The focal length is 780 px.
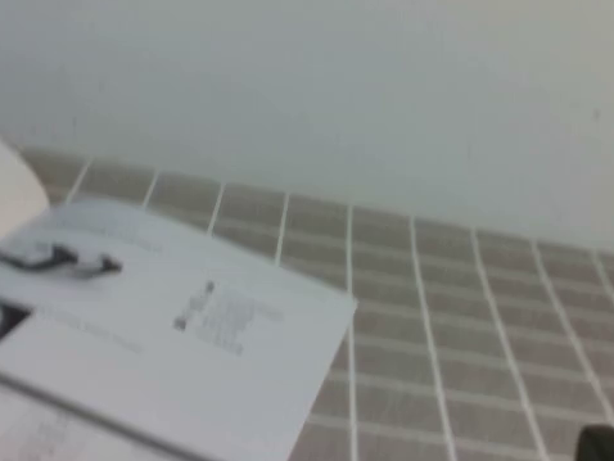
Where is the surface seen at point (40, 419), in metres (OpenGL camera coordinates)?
(-0.110, -0.078, -0.322)

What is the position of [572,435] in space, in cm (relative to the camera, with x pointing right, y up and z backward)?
(13.6, -10.5, -39.4)

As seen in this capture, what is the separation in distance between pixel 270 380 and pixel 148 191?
0.21 metres

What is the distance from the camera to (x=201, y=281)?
17.52 inches

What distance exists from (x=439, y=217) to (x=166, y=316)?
0.860ft

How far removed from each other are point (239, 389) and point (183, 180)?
0.24 metres

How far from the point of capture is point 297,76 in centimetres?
54.5

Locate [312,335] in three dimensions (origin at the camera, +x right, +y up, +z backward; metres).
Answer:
(0.003, -0.058, -0.427)

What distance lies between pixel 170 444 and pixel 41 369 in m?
0.07

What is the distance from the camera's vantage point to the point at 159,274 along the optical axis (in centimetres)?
44.1

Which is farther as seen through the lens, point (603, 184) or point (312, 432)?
point (603, 184)

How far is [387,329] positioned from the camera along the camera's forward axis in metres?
0.45

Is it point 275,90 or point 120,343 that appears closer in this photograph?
point 120,343

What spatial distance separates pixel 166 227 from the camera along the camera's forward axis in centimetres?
48.9

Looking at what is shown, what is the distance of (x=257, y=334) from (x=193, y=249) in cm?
8.4

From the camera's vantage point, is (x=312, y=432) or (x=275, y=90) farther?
(x=275, y=90)

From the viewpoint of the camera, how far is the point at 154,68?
552mm

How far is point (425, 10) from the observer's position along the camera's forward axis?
1.686 ft

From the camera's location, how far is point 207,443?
0.34 meters

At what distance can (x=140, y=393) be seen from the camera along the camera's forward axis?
35.1 cm

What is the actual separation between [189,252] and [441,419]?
0.18 meters
